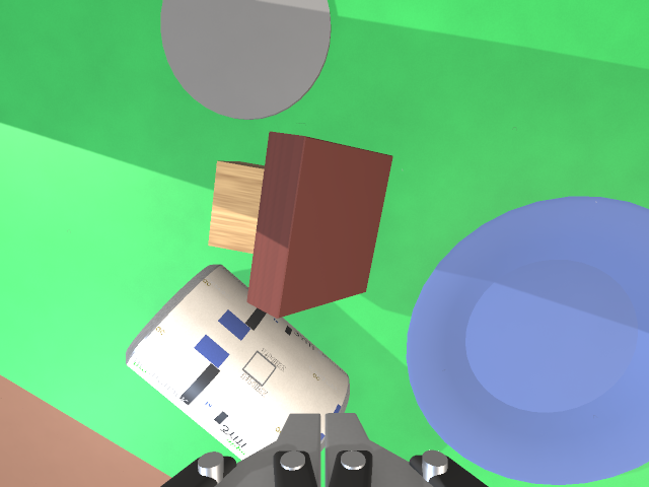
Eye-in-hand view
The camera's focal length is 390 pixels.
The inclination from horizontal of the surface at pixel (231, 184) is 0°.
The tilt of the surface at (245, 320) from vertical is 26°.
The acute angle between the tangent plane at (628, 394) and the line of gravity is 66°.
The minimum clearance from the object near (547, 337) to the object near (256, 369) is 0.037 meters.
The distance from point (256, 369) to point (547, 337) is 0.181 meters.
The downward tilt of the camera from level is 77°.
